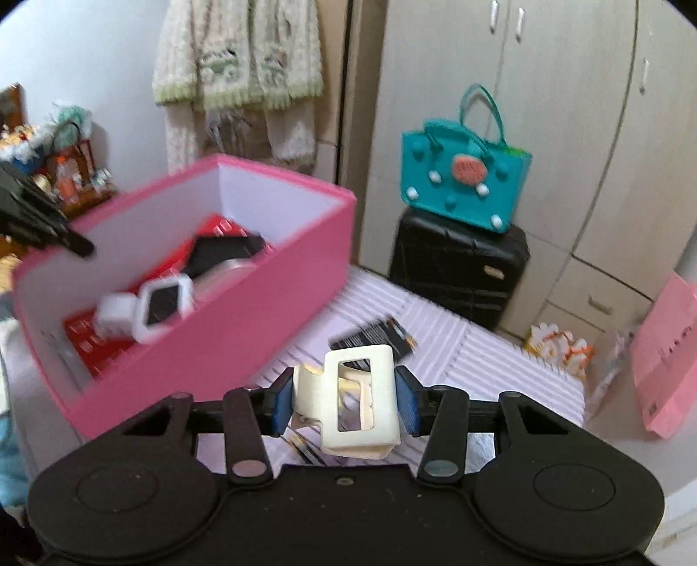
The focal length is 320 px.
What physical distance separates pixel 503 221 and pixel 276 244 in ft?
1.949

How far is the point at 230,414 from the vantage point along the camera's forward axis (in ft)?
0.263

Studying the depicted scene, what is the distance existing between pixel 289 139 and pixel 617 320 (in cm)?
134.6

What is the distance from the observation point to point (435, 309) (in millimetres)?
353

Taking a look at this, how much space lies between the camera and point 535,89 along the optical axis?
1.959 ft

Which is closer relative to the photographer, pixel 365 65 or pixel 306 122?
pixel 365 65

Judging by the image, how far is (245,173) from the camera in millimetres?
351

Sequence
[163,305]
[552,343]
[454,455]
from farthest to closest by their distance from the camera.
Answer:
[552,343] → [163,305] → [454,455]

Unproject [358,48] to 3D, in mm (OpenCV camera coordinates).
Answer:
(44, -765, 757)

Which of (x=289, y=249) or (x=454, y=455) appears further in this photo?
(x=289, y=249)

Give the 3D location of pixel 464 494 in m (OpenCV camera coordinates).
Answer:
(0.022, 0.036, 0.050)

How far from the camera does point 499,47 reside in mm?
575

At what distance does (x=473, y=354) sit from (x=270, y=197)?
10.93 inches

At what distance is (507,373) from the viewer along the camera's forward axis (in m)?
0.294

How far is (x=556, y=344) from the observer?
2.986ft

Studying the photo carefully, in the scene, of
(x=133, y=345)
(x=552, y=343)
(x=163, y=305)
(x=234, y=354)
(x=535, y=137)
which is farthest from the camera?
(x=552, y=343)

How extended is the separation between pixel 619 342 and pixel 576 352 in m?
0.157

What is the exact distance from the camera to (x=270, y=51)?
80.2cm

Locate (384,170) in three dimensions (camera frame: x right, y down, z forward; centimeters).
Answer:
(13.0, -43.1, 99.7)

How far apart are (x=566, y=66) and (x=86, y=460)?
99.4 cm

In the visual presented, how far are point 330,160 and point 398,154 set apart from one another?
0.379 meters

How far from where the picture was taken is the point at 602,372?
2.513 feet
